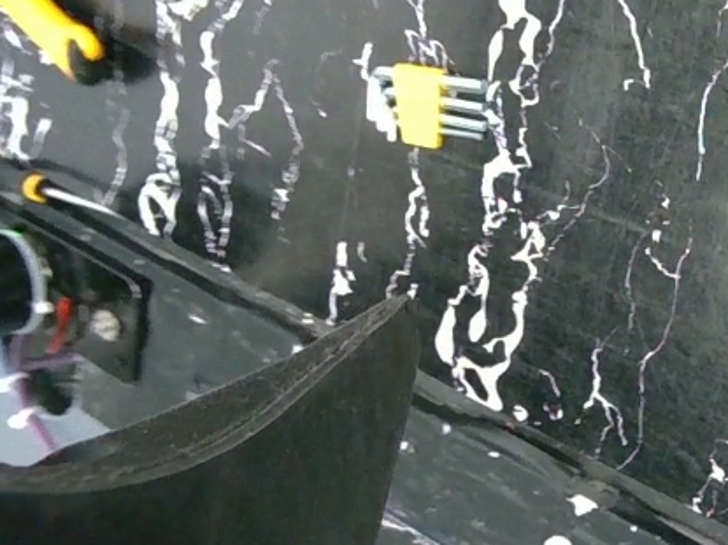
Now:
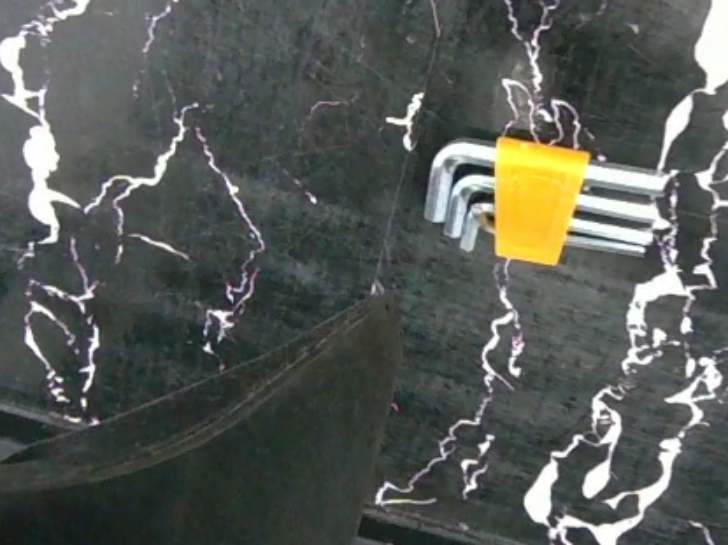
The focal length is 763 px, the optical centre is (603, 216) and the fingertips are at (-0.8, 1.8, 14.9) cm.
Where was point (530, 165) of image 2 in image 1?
[411, 77]
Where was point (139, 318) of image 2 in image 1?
[246, 194]
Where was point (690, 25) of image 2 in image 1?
out of view
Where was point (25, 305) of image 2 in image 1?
[200, 187]
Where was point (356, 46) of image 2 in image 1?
[340, 18]
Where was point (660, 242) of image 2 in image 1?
[495, 132]
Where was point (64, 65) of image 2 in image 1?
[225, 46]
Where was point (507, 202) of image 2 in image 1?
[402, 103]
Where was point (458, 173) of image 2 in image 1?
[382, 87]
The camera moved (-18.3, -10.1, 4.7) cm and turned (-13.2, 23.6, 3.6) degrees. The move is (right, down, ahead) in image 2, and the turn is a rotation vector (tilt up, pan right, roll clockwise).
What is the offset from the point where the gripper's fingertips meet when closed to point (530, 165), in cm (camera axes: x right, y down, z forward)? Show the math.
In image 1: (411, 77)
Lens distortion: small
Without the rotation = (411, 77) rotated by (13.2, -23.6, -3.6) degrees = (-44, -149)
Parallax in x = -44 - 530 = -574 px
Pixels from centre = -44 - 603 = -647 px
Depth = (focal length × move right - pixels from centre × move ahead) / parallax = (763 × (-18.3) - (-647) × 4.7) / (-574) = (-13962.9 - (-3040.9)) / (-574) = -10922 / (-574) = 19.0 cm
Right of the camera = (x - centre x) × depth / focal length = (530 - 603) × 19.0 / 763 = -1.8 cm
Down from the camera = (y - centre y) × depth / focal length = (165 - 216) × 19.0 / 763 = -1.3 cm
From the fingertips = (right, down, depth) - fingertips = (-1.8, -1.3, 19.0) - (-0.8, 1.8, 14.9) = (-1.0, -3.1, 4.1) cm
Between the fingers? no
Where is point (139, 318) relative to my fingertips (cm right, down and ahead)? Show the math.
In image 1: (246, 194)
Lens distortion: small
Without the rotation = (246, 194) rotated by (13.2, -23.6, -3.6) degrees = (-302, 13)
Parallax in x = -302 - 139 = -441 px
Pixels from centre = -302 - 603 = -905 px
Depth = (focal length × move right - pixels from centre × move ahead) / parallax = (763 × (-18.3) - (-905) × 4.7) / (-441) = (-13962.9 - (-4253.5)) / (-441) = -9709.4 / (-441) = 22.0 cm
Right of the camera ≈ -13.5 cm
Down from the camera ≈ 3.0 cm
From the fingertips = (right, down, depth) - fingertips = (-13.5, 3.0, 22.0) - (-0.8, 1.8, 14.9) = (-12.7, 1.2, 7.1) cm
Between the fingers? no
